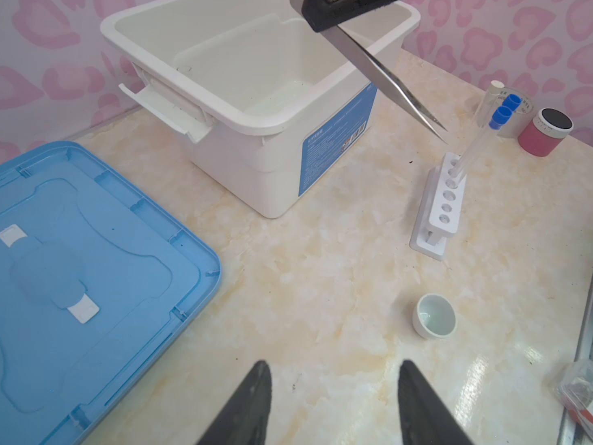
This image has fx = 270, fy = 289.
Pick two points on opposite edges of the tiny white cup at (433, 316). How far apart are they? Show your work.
Physical size ≈ 4.6 cm
Opposite edges: (412, 316), (455, 316)
Apparent size = 455 − 412 = 43 px
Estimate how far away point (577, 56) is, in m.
0.54
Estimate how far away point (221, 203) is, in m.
0.38
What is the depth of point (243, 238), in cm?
35.8
